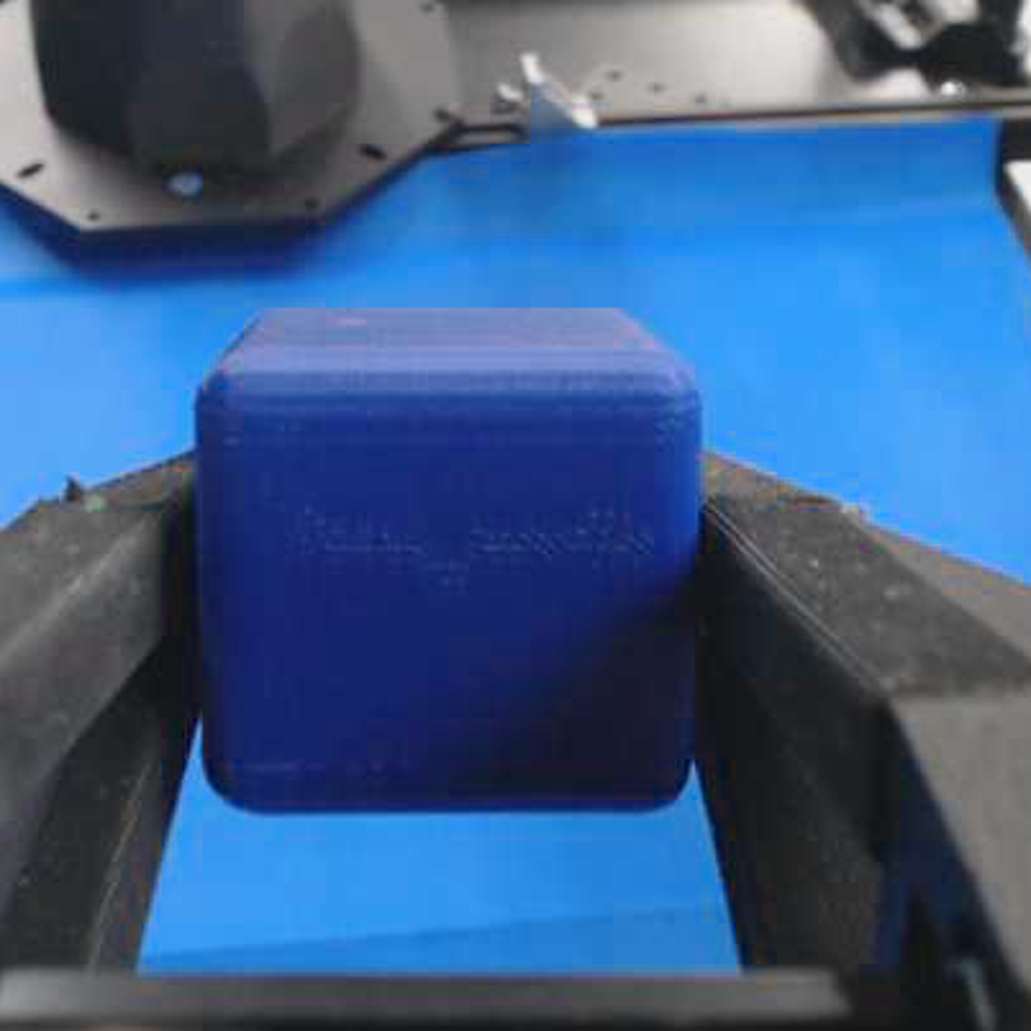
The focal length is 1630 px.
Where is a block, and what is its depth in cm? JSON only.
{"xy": [450, 562], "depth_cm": 13.7}
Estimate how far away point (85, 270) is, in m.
0.588
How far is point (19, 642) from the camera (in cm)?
11.0
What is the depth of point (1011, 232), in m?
0.614
